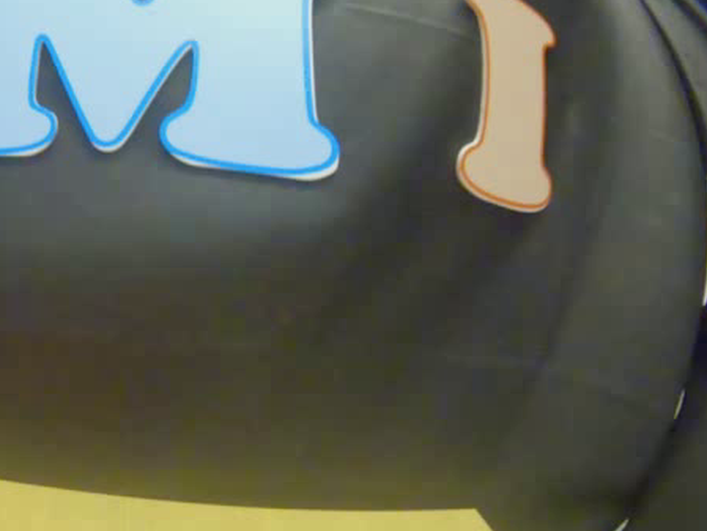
Find the real distance, not the image one, between the point at column 477, row 208 and the point at column 248, row 142.
(a) 10 cm
(b) 36 cm
(c) 24 cm
(d) 16 cm
c
From this vantage point, how far off is the point at column 414, row 512?
(a) 85 cm
(b) 52 cm
(c) 140 cm
b
Depth reading at the point at column 248, row 142?
(a) 10 cm
(b) 26 cm
(c) 42 cm
(d) 16 cm
c
Which one is farther, camera-wise: the point at column 125, row 514 or the point at column 477, row 208?
(a) the point at column 477, row 208
(b) the point at column 125, row 514
a
